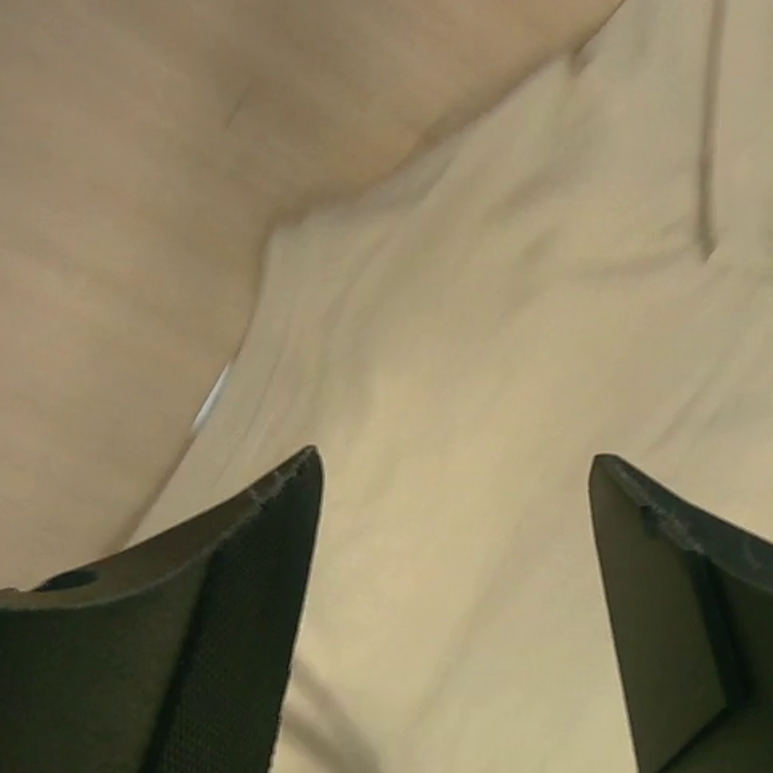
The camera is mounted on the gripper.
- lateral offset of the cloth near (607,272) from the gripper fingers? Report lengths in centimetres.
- right 6.9 cm
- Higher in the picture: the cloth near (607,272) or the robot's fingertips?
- the cloth near (607,272)
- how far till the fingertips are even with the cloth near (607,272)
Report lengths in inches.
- around 6.2 in
